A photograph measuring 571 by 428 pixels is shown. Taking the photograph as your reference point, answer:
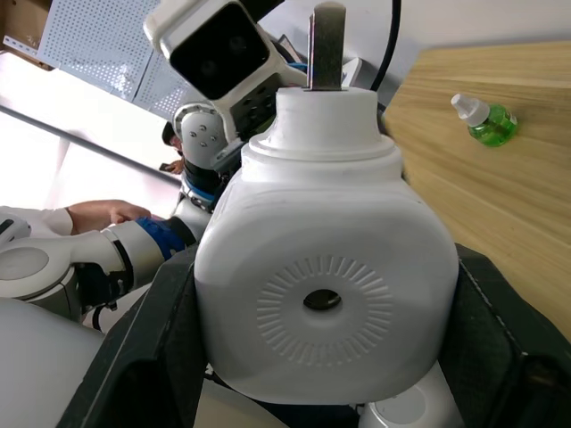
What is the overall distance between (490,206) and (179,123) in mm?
341

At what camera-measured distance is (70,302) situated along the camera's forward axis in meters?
0.265

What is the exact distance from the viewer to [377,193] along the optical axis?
6.9 centimetres

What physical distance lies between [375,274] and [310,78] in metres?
0.045

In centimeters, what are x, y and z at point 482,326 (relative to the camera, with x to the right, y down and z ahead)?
(3.7, 2.1, 6.5)

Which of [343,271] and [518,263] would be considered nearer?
[343,271]

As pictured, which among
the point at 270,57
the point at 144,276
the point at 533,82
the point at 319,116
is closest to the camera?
the point at 319,116

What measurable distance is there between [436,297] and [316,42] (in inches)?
2.34

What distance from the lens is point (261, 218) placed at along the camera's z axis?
67 mm

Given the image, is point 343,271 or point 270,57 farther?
point 270,57

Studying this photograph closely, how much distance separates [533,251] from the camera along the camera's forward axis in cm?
32.7

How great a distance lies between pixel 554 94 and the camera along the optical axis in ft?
1.229

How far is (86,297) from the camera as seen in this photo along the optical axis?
0.919 ft

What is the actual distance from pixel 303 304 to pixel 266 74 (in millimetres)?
130

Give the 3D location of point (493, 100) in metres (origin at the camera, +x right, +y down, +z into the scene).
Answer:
(0.272, -0.147, 0.447)

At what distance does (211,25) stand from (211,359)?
129 millimetres

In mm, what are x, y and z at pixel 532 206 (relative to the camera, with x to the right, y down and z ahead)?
(249, -7, 346)

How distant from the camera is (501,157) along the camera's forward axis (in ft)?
1.318

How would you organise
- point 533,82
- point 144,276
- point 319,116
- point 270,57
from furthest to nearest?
1. point 533,82
2. point 144,276
3. point 270,57
4. point 319,116

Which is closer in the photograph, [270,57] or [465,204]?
[270,57]

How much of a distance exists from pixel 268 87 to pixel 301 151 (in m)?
0.117

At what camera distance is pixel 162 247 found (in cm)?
32.1

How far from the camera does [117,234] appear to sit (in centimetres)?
30.8
